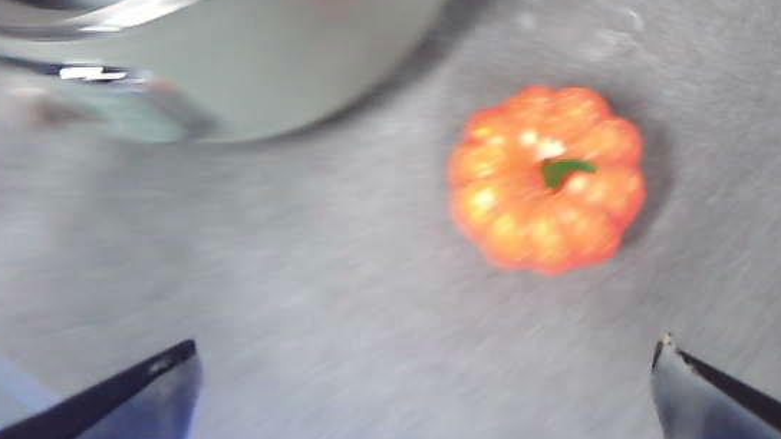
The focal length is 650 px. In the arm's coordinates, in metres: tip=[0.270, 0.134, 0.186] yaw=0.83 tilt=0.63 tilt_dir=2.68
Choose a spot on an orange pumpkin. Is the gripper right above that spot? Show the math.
Orange pumpkin: pixel (547, 181)
Going straight down, the gripper lands at: (500, 374)
Error right in the picture ≈ 0.025 m
Error up in the picture ≈ 0.075 m
Picture right, in the arm's axes = (cos(yaw), sin(yaw)) = (cos(0.83), sin(0.83)) = (0.675, 0.738)
Picture up, in the arm's axes = (-sin(yaw), cos(yaw)) = (-0.738, 0.675)
Move = error right * picture right + error up * picture up = 0.025 * (0.675, 0.738) + 0.075 * (-0.738, 0.675) = (-0.038, 0.069) m
Target = tip + move = (0.270, 0.134) + (-0.038, 0.069) = (0.232, 0.203) m
Distance to move = sqrt((-0.038)^2 + 0.069^2) = 0.079 m
Lined up (within 0.02 m)? 0.079 >= 0.02, so no
